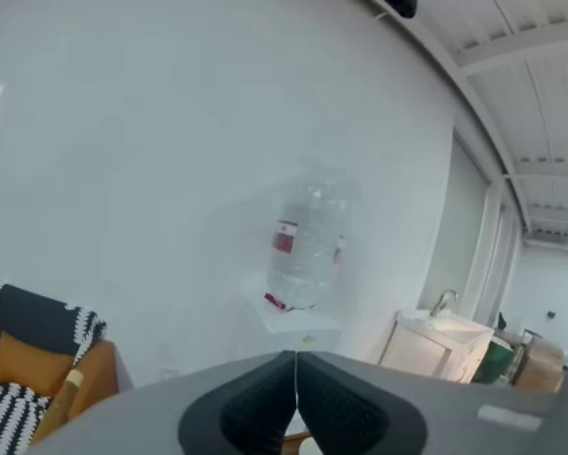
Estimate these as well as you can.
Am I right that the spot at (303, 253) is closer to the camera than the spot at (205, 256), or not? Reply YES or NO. YES
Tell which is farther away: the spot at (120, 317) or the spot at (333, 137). spot at (333, 137)
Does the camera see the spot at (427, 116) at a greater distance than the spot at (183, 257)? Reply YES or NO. YES
